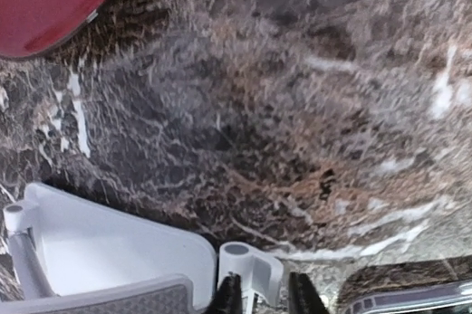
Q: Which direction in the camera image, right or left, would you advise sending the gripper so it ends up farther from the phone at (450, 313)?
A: left
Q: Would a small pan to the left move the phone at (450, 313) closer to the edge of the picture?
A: yes
